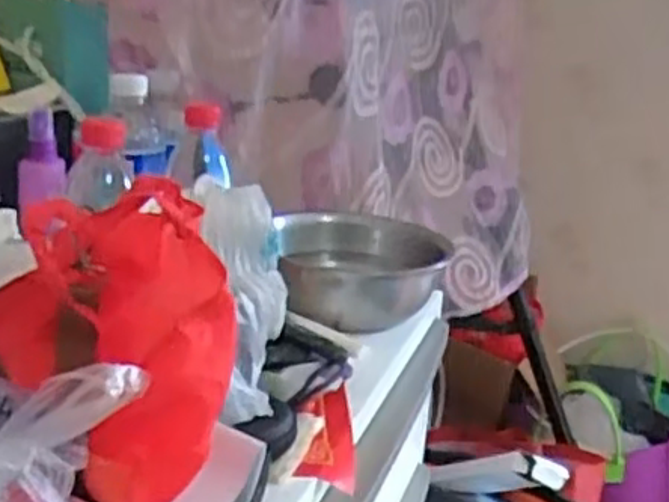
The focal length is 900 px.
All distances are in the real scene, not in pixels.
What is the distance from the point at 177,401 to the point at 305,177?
546 millimetres

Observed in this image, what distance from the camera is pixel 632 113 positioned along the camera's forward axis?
1717 mm

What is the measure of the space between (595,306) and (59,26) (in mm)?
1359

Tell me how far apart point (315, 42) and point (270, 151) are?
12.7 cm

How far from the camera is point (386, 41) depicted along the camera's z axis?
101.7 centimetres

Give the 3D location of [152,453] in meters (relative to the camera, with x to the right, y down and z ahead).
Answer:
(-0.097, 0.108, 0.479)

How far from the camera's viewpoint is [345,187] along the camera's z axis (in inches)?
38.73

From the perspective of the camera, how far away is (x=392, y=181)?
1058 mm

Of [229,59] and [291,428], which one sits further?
[229,59]

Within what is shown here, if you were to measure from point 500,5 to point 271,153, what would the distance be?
2.010ft

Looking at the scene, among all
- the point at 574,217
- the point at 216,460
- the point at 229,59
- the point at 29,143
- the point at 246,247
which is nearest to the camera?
the point at 216,460

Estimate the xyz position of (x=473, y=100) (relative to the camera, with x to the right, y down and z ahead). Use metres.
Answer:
(0.202, -0.217, 1.292)

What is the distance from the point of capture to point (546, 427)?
1.662 meters

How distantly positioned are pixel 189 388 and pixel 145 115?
1.488 ft

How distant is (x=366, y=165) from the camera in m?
0.990

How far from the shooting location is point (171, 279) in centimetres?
45.6

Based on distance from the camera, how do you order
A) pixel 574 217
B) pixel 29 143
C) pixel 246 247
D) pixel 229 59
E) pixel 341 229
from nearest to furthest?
pixel 246 247, pixel 29 143, pixel 229 59, pixel 341 229, pixel 574 217

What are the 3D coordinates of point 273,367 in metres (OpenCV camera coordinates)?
(-0.045, 0.086, 0.659)

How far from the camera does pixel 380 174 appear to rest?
1007mm

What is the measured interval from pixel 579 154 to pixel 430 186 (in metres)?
0.659

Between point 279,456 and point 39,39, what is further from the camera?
point 39,39

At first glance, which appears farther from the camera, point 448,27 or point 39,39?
point 448,27

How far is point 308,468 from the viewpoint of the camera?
61.8cm
